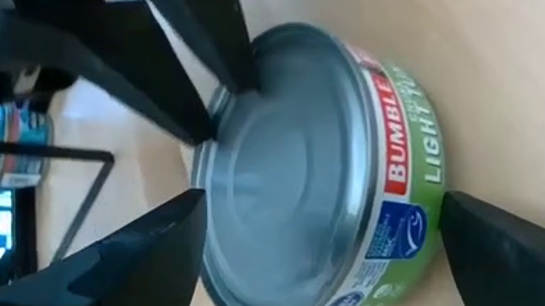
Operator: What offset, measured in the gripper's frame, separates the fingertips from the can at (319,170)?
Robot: 0.3cm left, 1.1cm up and 0.4cm back
